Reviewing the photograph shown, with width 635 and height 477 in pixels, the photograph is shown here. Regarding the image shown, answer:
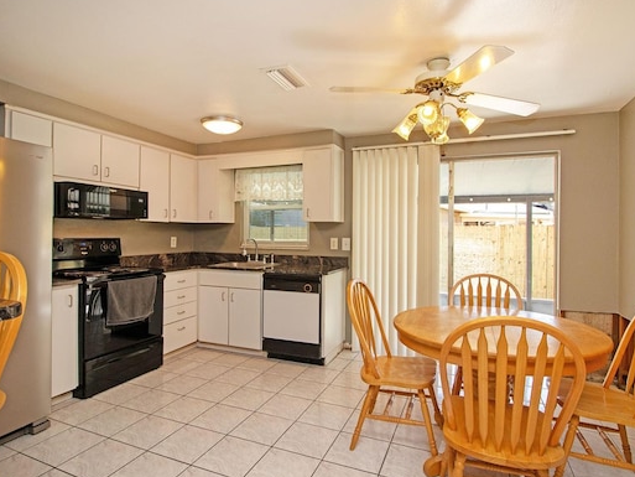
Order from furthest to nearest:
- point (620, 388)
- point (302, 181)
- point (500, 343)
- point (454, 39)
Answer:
point (302, 181), point (620, 388), point (454, 39), point (500, 343)

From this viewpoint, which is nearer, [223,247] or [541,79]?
[541,79]

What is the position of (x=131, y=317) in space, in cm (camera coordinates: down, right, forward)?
(64, -150, 300)

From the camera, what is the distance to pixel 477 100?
2.07 m

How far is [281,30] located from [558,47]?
1.52m

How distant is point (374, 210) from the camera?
3.69m

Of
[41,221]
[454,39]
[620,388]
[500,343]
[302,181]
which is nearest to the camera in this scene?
[500,343]

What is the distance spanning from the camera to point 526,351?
133 centimetres

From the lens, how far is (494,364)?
1565 mm

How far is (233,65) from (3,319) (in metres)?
1.86

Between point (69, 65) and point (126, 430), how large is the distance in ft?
7.53

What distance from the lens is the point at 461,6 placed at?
5.40 ft

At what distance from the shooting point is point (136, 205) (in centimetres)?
334

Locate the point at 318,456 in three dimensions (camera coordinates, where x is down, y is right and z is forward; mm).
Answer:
(1196, 9, 2002)

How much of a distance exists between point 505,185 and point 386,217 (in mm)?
2572

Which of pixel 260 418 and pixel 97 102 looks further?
pixel 97 102

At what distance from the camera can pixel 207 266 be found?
4.00 meters

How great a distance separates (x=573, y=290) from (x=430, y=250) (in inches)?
48.1

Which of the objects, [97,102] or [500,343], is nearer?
[500,343]

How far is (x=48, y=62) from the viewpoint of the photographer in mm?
2296

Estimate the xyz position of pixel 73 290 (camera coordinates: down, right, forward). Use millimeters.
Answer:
(372, -1745, 2660)

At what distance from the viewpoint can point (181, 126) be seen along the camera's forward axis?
365 cm

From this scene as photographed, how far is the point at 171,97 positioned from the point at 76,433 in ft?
7.78
